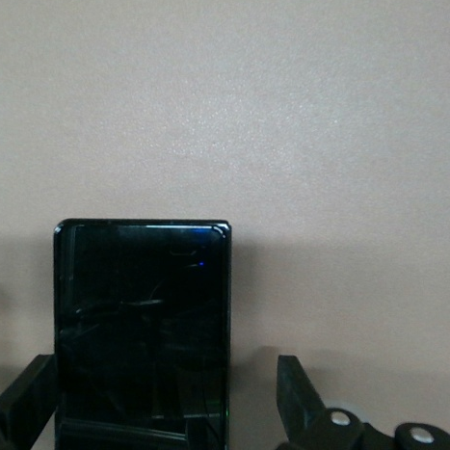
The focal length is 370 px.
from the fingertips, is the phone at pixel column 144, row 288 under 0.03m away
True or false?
false
